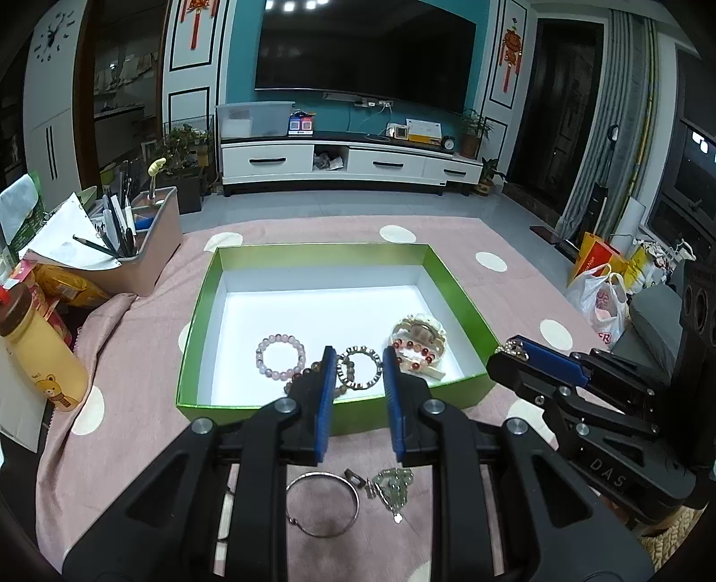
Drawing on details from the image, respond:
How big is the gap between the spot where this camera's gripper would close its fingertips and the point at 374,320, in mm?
207

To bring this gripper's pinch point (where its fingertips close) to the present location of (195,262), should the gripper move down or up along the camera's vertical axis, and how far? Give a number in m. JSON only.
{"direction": "up", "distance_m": 0.068}

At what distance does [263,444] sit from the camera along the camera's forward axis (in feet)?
0.20

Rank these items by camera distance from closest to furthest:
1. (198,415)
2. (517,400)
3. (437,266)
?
(198,415), (517,400), (437,266)

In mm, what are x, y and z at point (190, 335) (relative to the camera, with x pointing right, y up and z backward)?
(-138, -43, -194)

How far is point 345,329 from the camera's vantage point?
31.9cm

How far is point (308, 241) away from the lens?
18.12 inches

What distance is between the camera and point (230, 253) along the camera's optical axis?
30.2 centimetres

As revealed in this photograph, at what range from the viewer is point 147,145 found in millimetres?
2374

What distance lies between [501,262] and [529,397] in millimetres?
457

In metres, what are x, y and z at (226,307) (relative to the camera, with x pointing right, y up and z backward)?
(-0.164, -0.030, -0.316)

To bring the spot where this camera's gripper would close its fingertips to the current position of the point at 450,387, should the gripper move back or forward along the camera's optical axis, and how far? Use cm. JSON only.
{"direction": "forward", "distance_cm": 6.7}

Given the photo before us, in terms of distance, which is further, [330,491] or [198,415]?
[330,491]

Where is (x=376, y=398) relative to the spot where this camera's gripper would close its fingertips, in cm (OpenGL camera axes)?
(1.3, -4.4, -4.7)

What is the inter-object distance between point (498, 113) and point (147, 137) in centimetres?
399.4

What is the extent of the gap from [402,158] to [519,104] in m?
1.58

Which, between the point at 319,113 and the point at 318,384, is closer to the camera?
the point at 318,384

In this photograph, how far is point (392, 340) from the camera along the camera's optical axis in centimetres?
28.9

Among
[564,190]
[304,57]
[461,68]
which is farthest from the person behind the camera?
[564,190]

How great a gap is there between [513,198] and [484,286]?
2.69 meters

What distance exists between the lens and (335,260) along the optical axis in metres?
0.34

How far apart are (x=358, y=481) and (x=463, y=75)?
2573 mm

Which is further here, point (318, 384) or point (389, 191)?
point (389, 191)

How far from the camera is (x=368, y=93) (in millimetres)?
1658

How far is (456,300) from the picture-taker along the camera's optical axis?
300 mm

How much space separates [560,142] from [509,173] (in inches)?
34.91

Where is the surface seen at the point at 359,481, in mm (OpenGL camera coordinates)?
(1, -163, -184)
